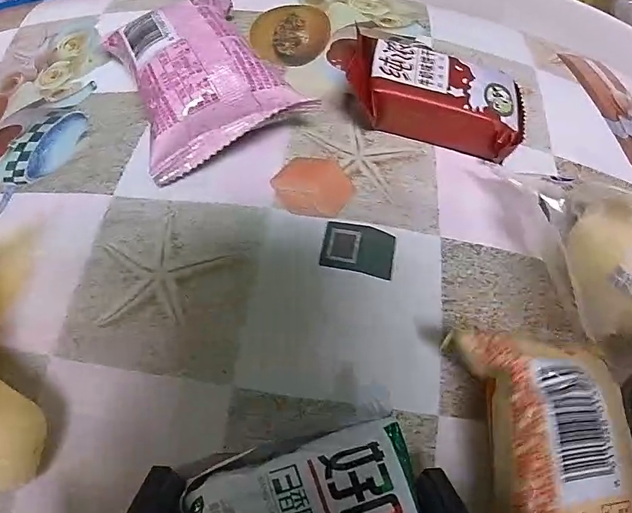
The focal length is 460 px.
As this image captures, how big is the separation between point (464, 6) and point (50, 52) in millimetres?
253

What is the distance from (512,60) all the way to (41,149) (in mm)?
242

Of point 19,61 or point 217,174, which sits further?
point 19,61

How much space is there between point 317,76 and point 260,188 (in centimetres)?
7.4

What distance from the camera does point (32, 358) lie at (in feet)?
0.413

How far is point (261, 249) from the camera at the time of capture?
0.153 m

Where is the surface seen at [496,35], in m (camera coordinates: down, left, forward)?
(-0.137, -0.106, 0.240)

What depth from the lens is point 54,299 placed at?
0.452 ft

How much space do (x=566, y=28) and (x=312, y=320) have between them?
0.286 meters

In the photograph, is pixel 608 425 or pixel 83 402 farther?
pixel 83 402

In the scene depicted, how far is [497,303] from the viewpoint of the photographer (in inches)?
5.91

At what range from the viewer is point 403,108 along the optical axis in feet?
0.581

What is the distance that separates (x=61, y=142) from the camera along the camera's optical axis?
0.180 meters

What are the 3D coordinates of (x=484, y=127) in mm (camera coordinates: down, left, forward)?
(-54, -66, 173)

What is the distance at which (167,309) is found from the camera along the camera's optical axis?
0.455 feet

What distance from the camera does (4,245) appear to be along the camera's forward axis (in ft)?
0.488

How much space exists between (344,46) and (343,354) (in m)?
0.159

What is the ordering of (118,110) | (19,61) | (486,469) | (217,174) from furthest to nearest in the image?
(19,61) → (118,110) → (217,174) → (486,469)

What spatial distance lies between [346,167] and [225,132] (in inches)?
1.88

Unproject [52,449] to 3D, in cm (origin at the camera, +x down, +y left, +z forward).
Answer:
(5.3, 7.8, 11.1)

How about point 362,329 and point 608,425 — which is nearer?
point 608,425

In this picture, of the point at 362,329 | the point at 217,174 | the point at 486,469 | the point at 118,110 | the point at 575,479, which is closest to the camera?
the point at 575,479

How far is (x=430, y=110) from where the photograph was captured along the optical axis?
0.571 ft
